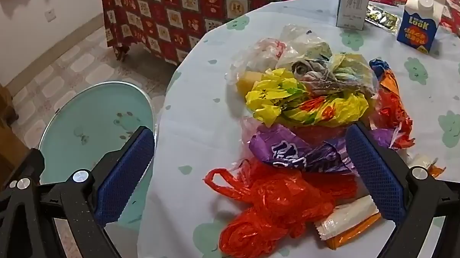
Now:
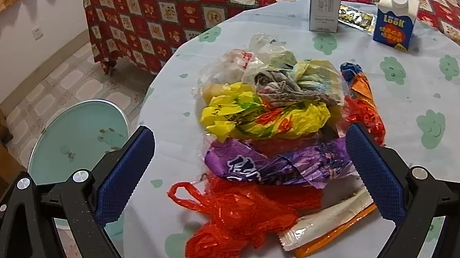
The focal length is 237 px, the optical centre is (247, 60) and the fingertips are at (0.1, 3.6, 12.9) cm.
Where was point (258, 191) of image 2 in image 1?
[302, 178]
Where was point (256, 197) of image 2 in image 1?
[302, 183]
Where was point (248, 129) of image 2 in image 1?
[292, 116]
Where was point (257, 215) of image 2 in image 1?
[301, 202]
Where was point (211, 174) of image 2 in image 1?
[253, 160]
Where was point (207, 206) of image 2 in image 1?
[247, 193]
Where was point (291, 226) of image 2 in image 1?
[328, 215]
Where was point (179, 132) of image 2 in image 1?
[210, 117]
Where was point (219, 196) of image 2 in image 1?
[262, 182]
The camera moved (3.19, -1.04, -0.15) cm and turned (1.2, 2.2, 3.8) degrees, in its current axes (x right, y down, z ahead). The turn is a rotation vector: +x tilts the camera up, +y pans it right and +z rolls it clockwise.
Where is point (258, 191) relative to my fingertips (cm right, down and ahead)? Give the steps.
Same point in image 1: (302, 178)
Lens distortion: too large to triangulate
Estimated depth ≈ 15.2 cm
Right of the camera ≈ 0.8 cm
Down from the camera ≈ 9.5 cm
From the fingertips = (right, down, depth) − fingertips = (0.8, 9.5, 15.2) − (0.1, 3.6, 12.9) = (0.7, 5.9, 2.3) cm
If I closed now, would that point be between the fingertips? no
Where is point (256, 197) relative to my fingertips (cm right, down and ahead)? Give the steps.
Same point in image 1: (302, 183)
Lens distortion: too large to triangulate
Estimated depth ≈ 14.1 cm
Right of the camera ≈ 0.7 cm
Down from the camera ≈ 9.3 cm
From the fingertips = (right, down, depth) − fingertips = (0.7, 9.3, 14.1) − (0.1, 3.6, 12.9) = (0.6, 5.7, 1.2) cm
If I closed now, would that point be between the fingertips? no
